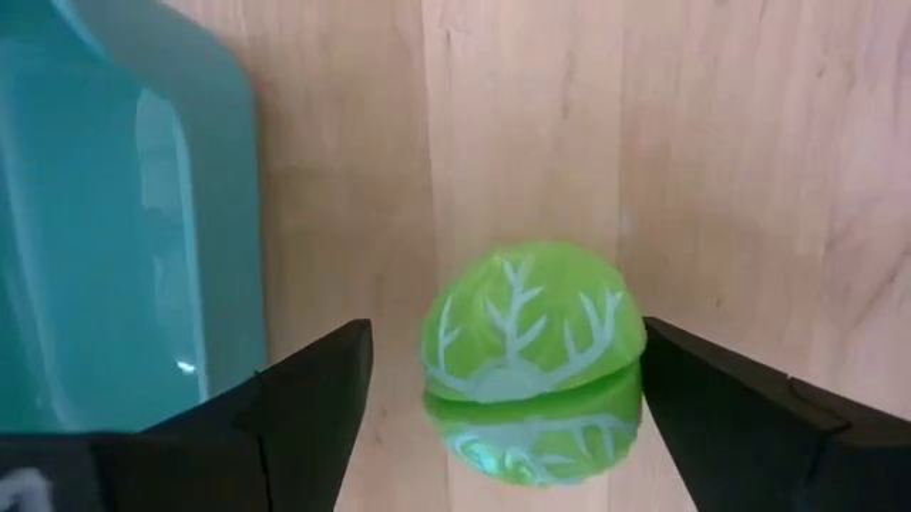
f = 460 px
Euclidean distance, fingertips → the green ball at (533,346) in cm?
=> 2.5
